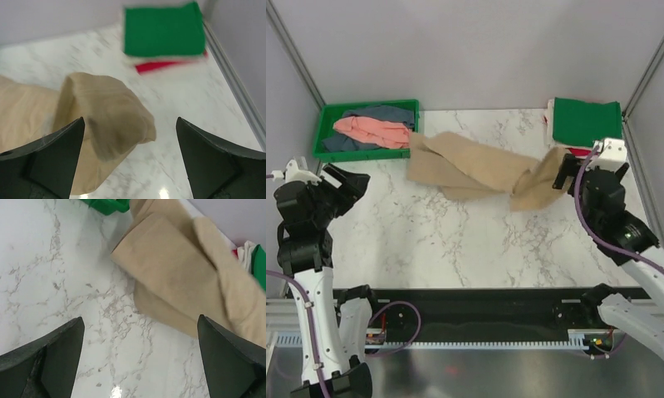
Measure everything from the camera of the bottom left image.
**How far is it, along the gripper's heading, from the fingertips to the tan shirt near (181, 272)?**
approximately 191 millimetres

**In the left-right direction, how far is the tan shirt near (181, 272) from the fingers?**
right 66 millimetres

